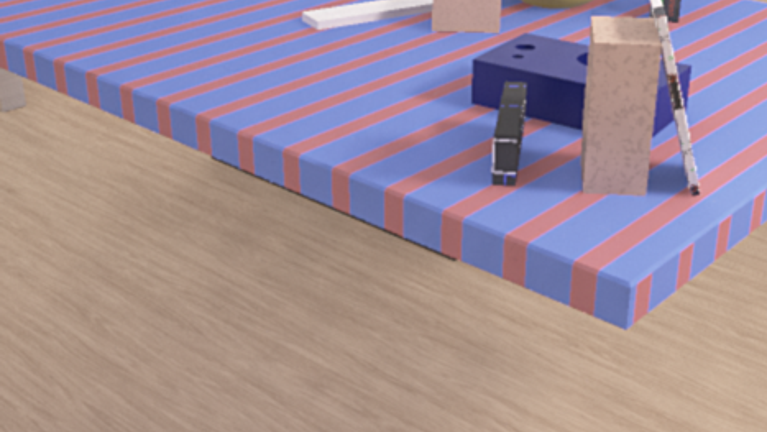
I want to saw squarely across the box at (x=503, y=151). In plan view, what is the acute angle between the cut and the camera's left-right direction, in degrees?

10°.

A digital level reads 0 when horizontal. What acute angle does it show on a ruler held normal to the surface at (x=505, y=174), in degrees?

0°.

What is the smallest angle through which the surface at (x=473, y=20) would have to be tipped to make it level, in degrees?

90°.

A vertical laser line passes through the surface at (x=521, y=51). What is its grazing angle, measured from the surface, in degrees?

87°.

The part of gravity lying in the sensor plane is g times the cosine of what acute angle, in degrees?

27°.

